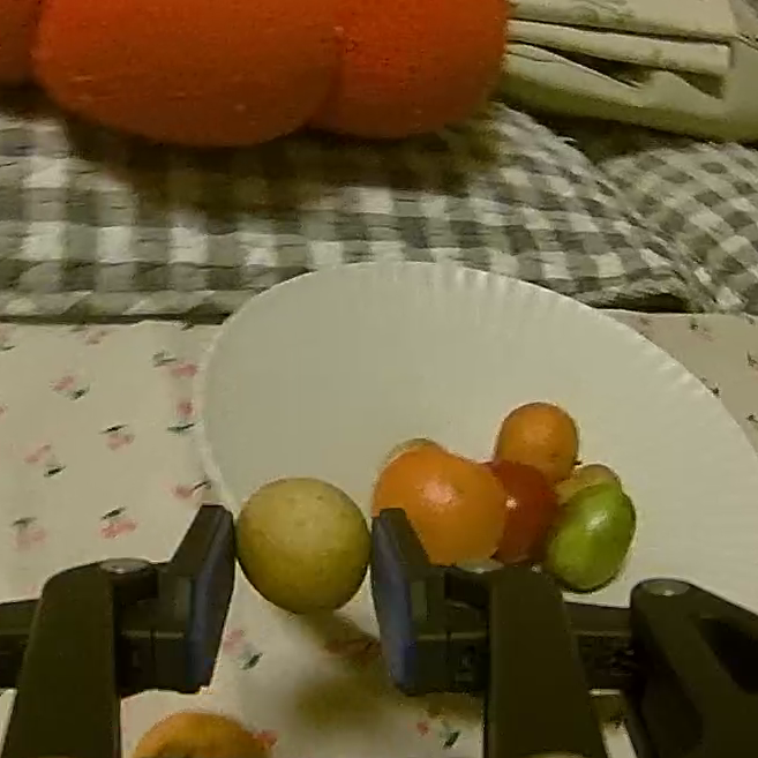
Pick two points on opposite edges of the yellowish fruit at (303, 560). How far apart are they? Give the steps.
True span ≈ 2.6 cm
Opposite edges: (303, 478), (303, 615)
Apparent span = 615 − 478 = 137 px
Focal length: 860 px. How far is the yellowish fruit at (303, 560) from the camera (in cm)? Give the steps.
Distance = focal length × true span / apparent span = 860 × 2.6 / 137 = 16.3 cm
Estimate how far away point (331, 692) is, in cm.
23.7
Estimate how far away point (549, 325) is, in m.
0.37
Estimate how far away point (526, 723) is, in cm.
6.9
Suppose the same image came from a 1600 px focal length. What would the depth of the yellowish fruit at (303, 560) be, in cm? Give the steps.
Distance = focal length × true span / apparent span = 1600 × 2.6 / 137 = 30.4 cm
